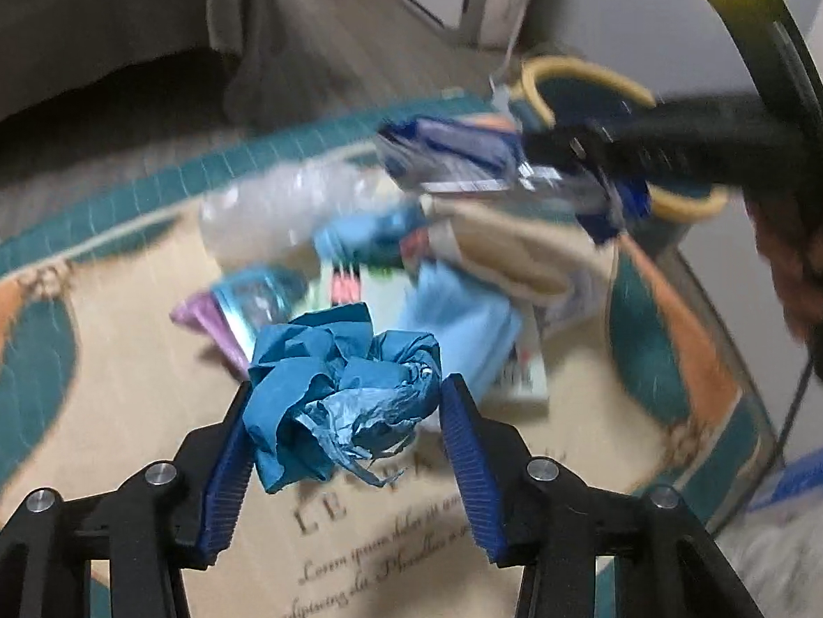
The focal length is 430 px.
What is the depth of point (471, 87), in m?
0.864
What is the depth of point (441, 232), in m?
0.180
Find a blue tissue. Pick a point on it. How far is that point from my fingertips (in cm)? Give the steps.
Where the fingertips would meet: at (353, 395), depth ≈ 13.1 cm
Blue tissue: at (340, 394), depth ≈ 9.6 cm
Ahead = object depth − fingertip depth = 9.6 − 13.1 = -3.5 cm
Right of the fingertips ≈ -0.3 cm
Down from the fingertips ≈ -0.9 cm
Distance = √(ahead² + right² + down²) = √((-3.5)² + (-0.3)² + (-0.9)²) = 3.6 cm
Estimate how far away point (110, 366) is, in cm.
21.8
